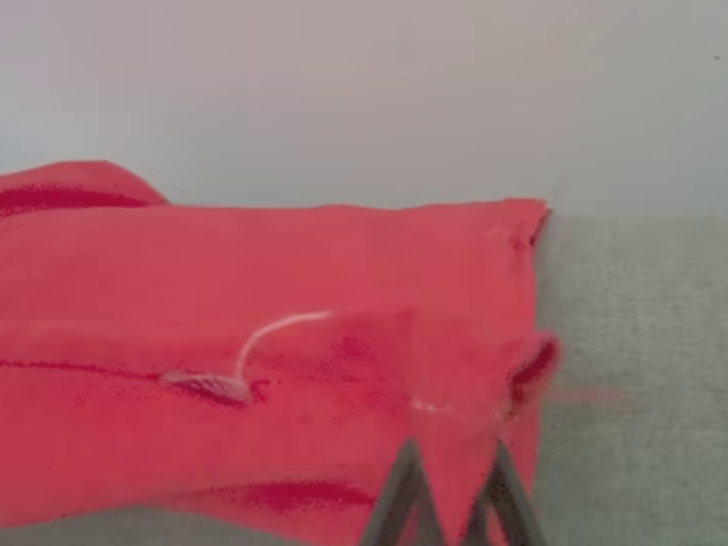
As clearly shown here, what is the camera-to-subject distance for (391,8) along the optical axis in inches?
15.24

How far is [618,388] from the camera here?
192mm

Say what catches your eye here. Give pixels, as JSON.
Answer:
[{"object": "red hem", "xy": [475, 387]}]

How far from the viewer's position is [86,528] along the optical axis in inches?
7.83

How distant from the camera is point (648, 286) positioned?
21.4cm

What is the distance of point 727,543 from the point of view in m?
0.159

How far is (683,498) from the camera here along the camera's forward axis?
168 mm

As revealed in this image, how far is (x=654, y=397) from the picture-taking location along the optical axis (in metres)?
0.187

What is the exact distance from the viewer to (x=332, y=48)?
414 millimetres
